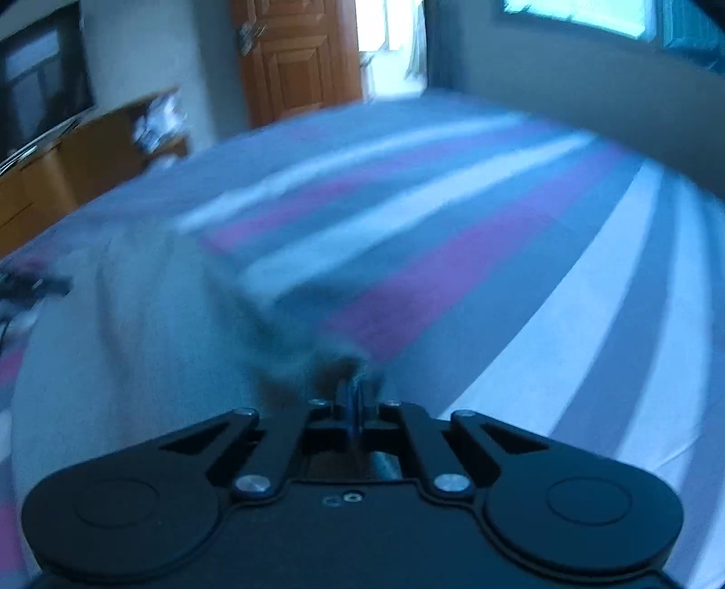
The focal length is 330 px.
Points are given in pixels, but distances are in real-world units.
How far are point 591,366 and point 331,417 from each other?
197 millimetres

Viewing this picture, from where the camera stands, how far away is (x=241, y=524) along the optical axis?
1.80 inches

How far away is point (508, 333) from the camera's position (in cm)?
22.1

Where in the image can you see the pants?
(150, 317)

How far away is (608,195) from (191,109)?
1.896m

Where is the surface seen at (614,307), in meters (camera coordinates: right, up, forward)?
(0.232, 0.003, 0.227)

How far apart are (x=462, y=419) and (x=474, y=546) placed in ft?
0.149

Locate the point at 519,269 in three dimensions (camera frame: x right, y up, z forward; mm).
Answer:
(153, 37, 273)

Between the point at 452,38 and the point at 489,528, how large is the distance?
188.1 cm

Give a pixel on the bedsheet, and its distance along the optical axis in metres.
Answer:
(521, 272), 0.270 metres

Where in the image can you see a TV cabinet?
(68,168)

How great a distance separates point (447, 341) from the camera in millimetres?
219

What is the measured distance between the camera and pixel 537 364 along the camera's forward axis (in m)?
0.199

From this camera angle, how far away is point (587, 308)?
0.230 m

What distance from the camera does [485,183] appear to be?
0.414m

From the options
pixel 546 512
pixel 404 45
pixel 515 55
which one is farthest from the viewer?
pixel 404 45

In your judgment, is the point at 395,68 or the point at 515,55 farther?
the point at 395,68

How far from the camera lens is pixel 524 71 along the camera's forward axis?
1134mm

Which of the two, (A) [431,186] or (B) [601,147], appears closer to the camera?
(A) [431,186]

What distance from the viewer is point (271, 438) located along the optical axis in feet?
0.246
